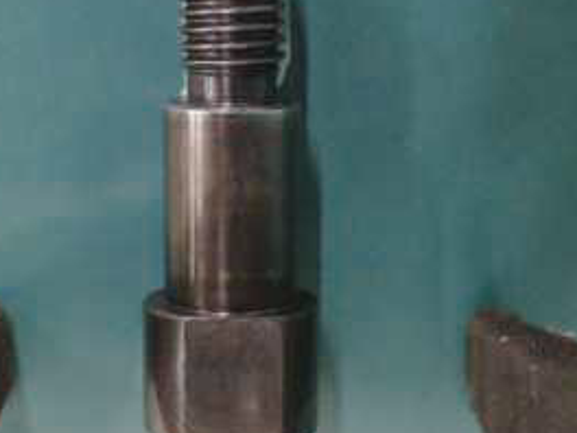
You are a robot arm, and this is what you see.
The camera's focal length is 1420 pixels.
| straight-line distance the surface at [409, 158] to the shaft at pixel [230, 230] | 0.022 meters |
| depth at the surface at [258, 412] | 0.147 meters |
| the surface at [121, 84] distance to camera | 0.148 meters |
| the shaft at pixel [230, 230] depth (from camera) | 0.161 meters |
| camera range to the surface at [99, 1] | 0.146 meters |
